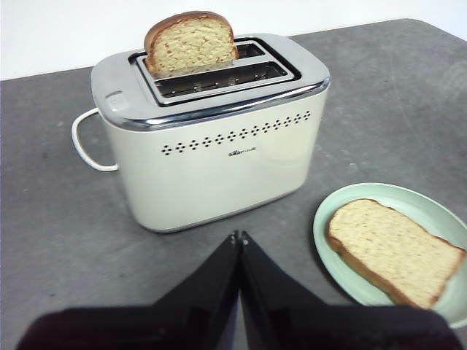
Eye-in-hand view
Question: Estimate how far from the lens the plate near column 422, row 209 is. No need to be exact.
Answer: roughly 0.46 m

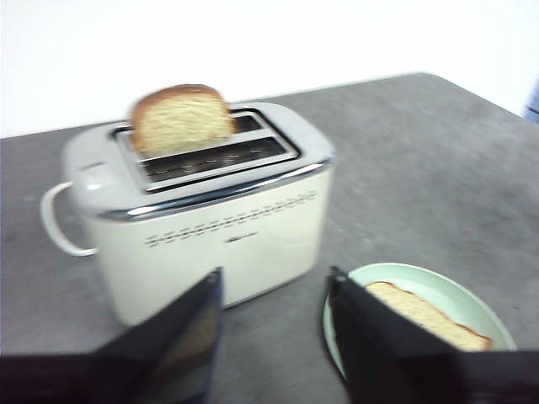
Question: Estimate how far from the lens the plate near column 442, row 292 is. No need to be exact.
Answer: roughly 0.48 m

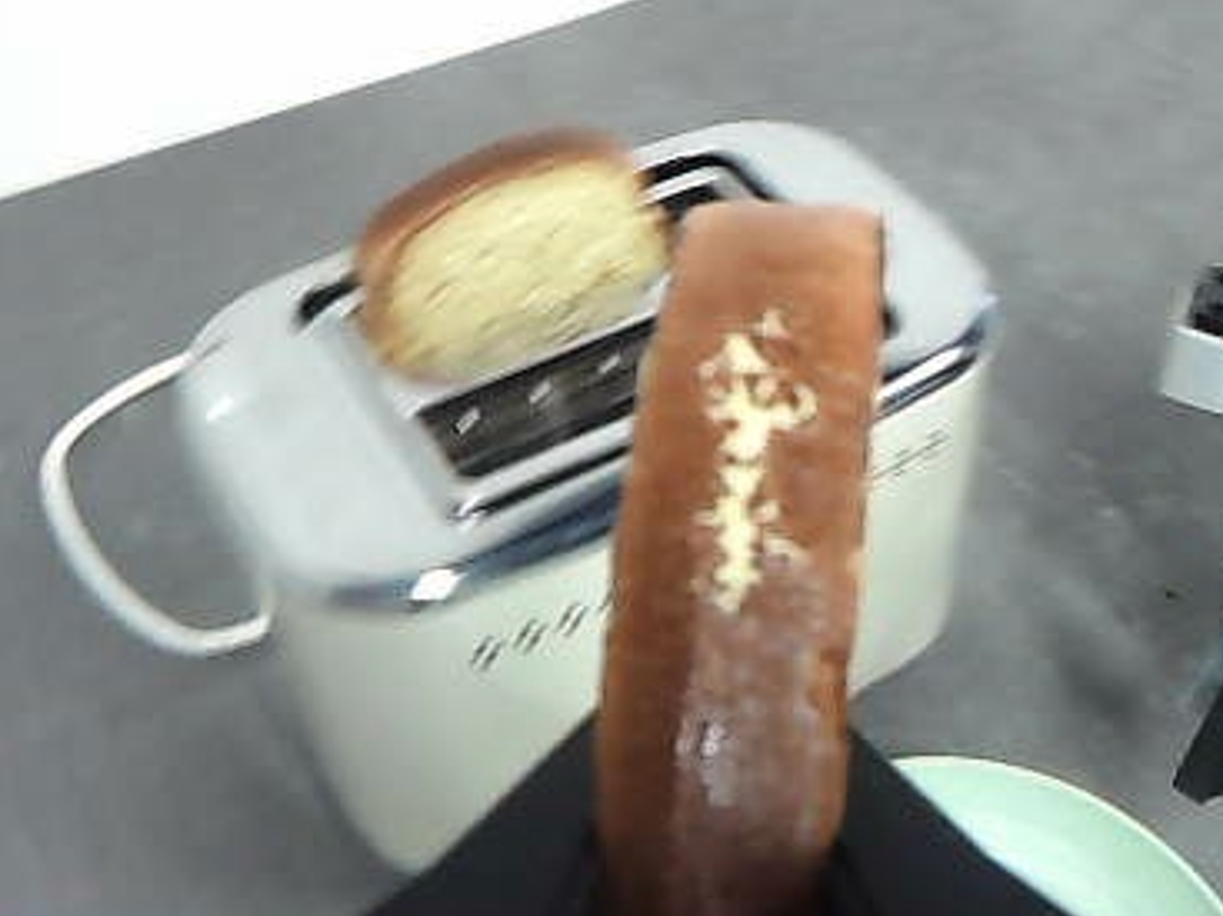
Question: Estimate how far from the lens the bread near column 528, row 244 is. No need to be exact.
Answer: roughly 0.48 m

